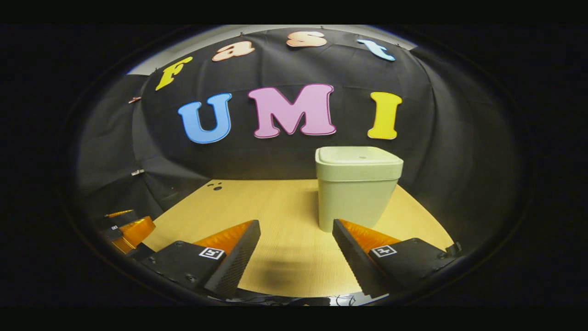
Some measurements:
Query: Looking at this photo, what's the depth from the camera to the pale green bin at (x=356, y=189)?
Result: Depth: 31.6 cm.
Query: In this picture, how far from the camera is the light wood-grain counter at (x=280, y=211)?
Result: I'd estimate 55.1 cm.
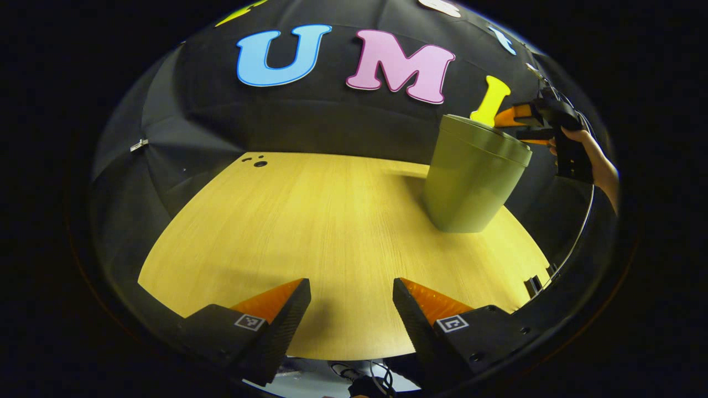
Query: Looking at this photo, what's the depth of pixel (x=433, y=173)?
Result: Depth: 44.6 cm.
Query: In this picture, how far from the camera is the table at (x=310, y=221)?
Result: I'd estimate 39.8 cm.
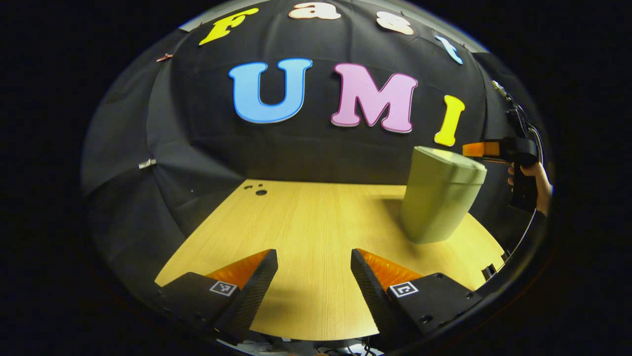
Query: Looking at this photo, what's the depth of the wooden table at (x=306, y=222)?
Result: Depth: 52.1 cm.
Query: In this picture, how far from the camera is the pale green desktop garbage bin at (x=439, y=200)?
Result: I'd estimate 30.8 cm.
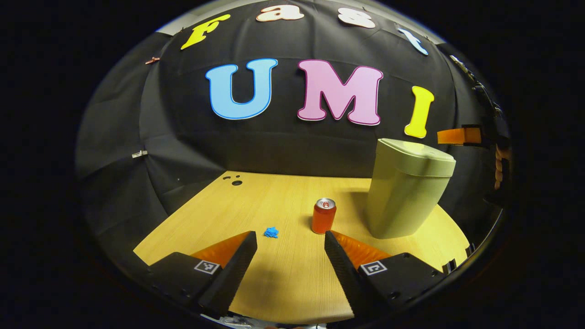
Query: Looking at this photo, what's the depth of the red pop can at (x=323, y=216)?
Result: Depth: 36.2 cm.
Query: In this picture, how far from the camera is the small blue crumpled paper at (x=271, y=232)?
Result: I'd estimate 37.9 cm.
